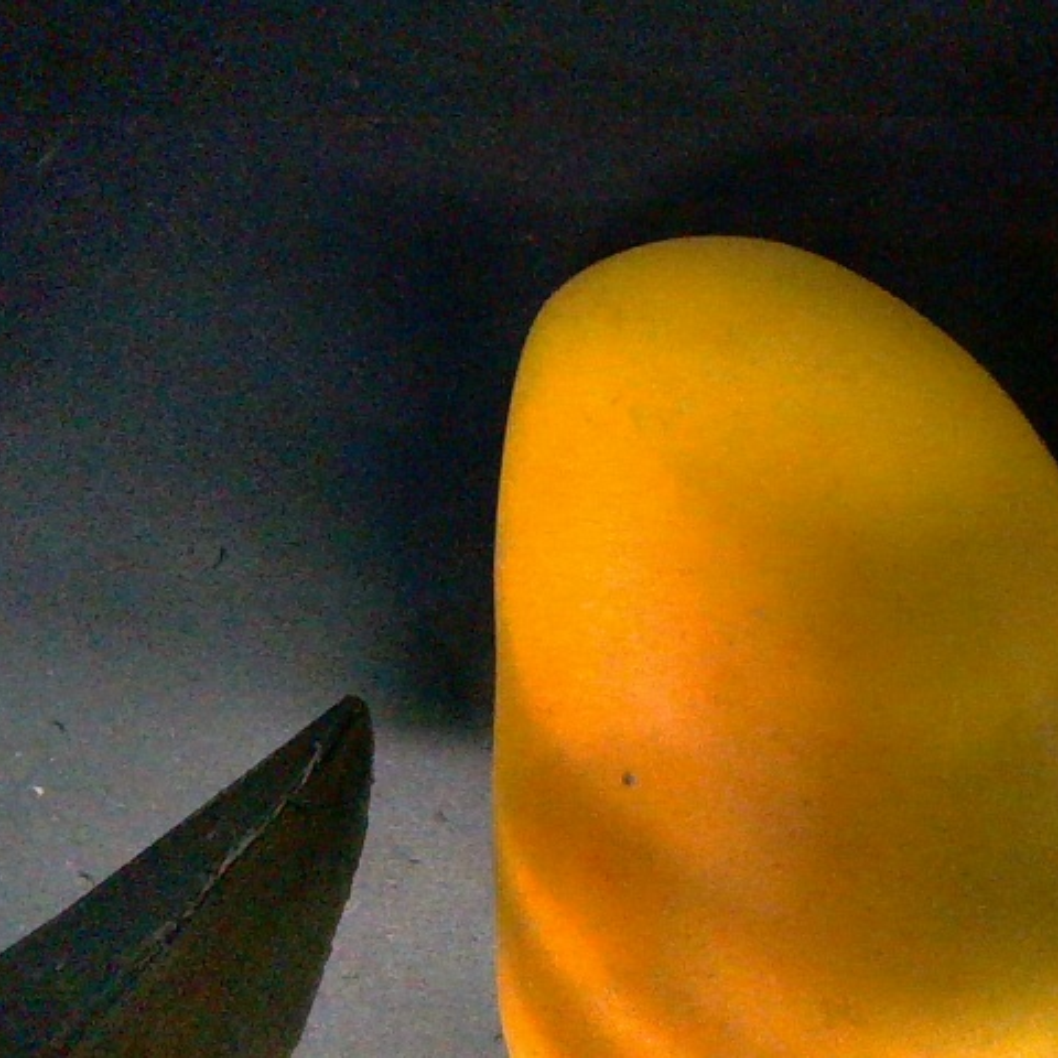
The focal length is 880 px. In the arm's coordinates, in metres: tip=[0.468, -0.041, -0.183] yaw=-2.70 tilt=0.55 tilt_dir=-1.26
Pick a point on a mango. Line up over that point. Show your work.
Mango: at (805, 552)
Spot straight below the gripper: (728, 736)
Offset right in the image ≈ 0.001 m
Offset up in the image ≈ 0.021 m
Image right, in the arm's axes = (cos(yaw), sin(yaw)) = (cos(-2.70), sin(-2.70)) = (-0.904, -0.427)
Image up, in the arm's axes = (-sin(yaw), cos(yaw)) = (0.427, -0.904)
Move = offset right * image right + offset up * image up = 0.001 * (-0.904, -0.427) + 0.021 * (0.427, -0.904) = (0.008, -0.019) m
Goal = tip + move = (0.468, -0.041) + (0.008, -0.019) = (0.476, -0.060) m
Distance to move = sqrt(0.008^2 + (-0.019)^2) = 0.021 m
Lined up before moving (within 0.02 m)? 0.021 >= 0.02, so no
